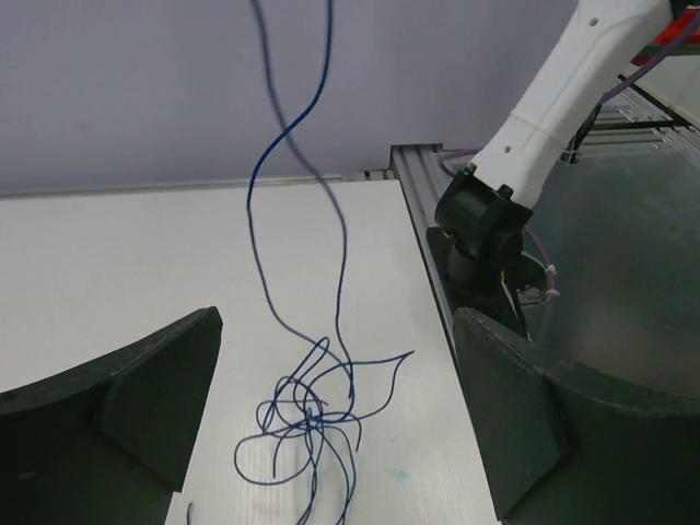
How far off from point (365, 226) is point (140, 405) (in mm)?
517

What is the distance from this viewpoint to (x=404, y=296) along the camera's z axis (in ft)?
1.678

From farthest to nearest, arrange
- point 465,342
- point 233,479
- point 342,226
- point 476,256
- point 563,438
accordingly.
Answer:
1. point 342,226
2. point 476,256
3. point 233,479
4. point 465,342
5. point 563,438

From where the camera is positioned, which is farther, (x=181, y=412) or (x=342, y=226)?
(x=342, y=226)

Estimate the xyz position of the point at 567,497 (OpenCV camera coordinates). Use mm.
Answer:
(38, 40, 75)

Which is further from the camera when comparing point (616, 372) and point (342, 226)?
point (342, 226)

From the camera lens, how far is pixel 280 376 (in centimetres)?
43.5

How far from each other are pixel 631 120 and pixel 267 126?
2.330ft

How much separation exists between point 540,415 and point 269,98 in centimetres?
64.3

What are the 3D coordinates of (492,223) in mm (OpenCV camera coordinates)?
(132, -43, 404)

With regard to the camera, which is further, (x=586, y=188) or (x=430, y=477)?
(x=586, y=188)

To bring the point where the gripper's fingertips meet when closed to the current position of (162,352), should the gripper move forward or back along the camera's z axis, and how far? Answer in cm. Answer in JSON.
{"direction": "back", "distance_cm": 4.4}

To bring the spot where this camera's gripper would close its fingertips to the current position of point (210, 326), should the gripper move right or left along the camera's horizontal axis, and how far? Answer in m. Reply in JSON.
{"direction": "left", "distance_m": 0.041}

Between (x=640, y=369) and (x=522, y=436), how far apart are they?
1.473ft

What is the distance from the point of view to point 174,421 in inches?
4.41

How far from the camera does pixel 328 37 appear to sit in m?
0.587

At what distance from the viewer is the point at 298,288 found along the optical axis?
51.9 centimetres

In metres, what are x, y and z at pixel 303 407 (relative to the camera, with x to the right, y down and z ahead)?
(-0.048, 0.134, 0.413)

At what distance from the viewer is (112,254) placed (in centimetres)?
55.5

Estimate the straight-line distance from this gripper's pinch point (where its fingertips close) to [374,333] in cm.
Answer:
33.2

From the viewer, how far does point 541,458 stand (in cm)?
8.3

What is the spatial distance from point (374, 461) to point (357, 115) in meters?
0.506

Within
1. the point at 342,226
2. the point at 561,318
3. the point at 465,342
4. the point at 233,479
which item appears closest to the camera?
the point at 465,342

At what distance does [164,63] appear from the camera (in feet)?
1.925

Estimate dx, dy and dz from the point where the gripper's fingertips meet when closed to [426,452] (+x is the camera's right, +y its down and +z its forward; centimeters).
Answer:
(7.2, 15.0, 23.6)

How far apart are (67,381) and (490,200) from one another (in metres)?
0.385

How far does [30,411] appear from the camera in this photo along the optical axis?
0.064 metres
